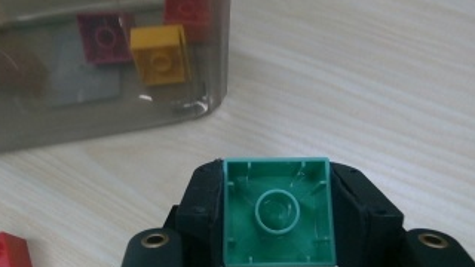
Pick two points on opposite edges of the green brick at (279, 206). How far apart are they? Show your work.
True span ≈ 3.0 cm
Endpoints: (279, 159), (279, 266)
Span in pixels = 266 - 159 = 107 px
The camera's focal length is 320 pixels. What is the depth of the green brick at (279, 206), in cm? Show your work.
Distance from the camera = focal length × true span / span in pixels = 320 × 3.0 / 107 = 9.0 cm
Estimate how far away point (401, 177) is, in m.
0.199
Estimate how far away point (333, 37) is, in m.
0.250
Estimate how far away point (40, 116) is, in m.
0.217
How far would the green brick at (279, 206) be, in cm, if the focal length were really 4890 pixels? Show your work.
Distance from the camera = focal length × true span / span in pixels = 4890 × 3.0 / 107 = 137.1 cm
